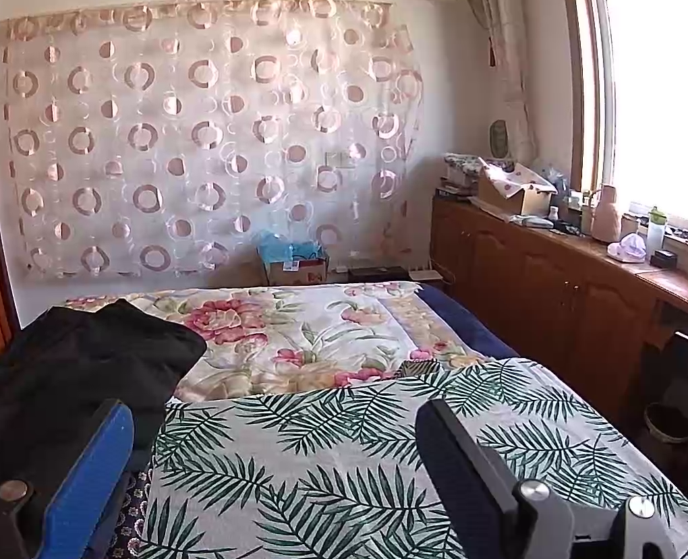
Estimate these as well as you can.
What's the depth of the spot at pixel (578, 483) in this frame, in cm? ~34.0 cm
How far does the palm-leaf sheet located at (338, 493) lie from the point of view of this shot, in cm? ~34.3 cm
Which sits in front relative to the camera, the spot at pixel (42, 293) or the spot at pixel (185, 439)? The spot at pixel (185, 439)
